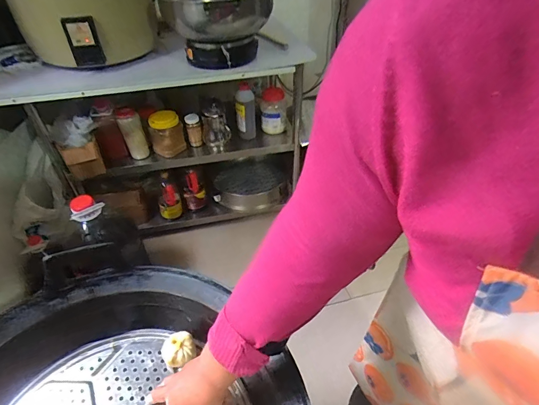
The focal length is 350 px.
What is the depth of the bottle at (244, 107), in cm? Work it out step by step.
Endpoints: (244, 81), (246, 140)
Actual size ~ 24.7 cm
Apparent size = sqrt((246 - 244)**2 + (140 - 81)**2) = 59 px
Depth = focal length * actual size / apparent size = 350 * 24.7 / 59 = 146.5 cm
